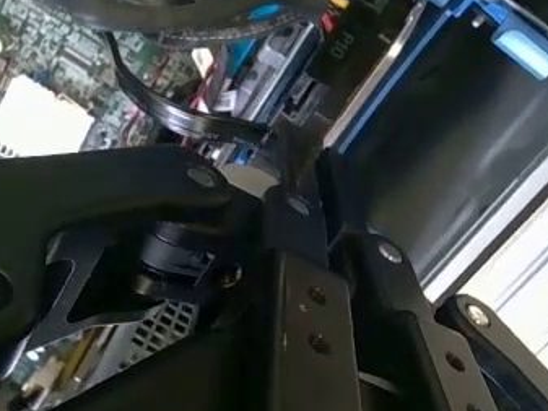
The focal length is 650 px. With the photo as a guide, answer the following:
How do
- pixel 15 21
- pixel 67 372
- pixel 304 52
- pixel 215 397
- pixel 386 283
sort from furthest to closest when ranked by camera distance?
pixel 67 372 → pixel 15 21 → pixel 304 52 → pixel 386 283 → pixel 215 397

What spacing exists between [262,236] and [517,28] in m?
0.089

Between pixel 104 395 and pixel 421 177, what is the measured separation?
0.189 meters

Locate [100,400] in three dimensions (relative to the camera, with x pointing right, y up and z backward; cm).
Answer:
(-2.0, -2.2, -7.3)

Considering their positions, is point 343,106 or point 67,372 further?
point 67,372

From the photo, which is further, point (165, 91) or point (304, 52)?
point (165, 91)

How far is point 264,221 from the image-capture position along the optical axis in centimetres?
11.6

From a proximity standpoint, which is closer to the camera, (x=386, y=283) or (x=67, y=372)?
(x=386, y=283)

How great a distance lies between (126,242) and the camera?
0.105m

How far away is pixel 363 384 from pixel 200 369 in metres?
0.025

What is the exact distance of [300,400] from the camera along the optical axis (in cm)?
7.5

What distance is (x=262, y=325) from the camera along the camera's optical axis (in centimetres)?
8.9

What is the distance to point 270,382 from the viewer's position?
0.076 m

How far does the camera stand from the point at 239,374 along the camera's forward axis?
0.281 feet

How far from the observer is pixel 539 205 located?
170 mm

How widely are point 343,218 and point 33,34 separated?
244 millimetres

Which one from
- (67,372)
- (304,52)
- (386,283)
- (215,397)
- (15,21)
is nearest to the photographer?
(215,397)

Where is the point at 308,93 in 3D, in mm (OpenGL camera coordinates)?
(10, 31, -178)

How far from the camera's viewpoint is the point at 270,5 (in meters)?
0.162

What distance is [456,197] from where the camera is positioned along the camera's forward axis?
8.21 inches

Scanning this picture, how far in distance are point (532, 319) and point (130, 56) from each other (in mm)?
267

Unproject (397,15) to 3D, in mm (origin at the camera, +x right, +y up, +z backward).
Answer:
(32, 50, -167)
